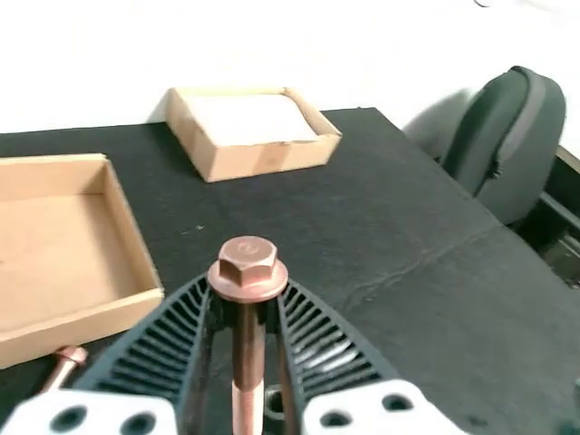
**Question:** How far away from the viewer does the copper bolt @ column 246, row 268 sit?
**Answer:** 0.108 meters.

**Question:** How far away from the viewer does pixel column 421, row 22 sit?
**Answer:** 0.657 meters.

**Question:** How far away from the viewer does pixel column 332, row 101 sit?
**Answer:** 0.672 meters.

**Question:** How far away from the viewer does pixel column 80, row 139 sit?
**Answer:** 0.455 meters.

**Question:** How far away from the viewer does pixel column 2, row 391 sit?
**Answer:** 0.266 meters.

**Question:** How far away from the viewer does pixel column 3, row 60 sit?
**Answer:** 0.377 meters.

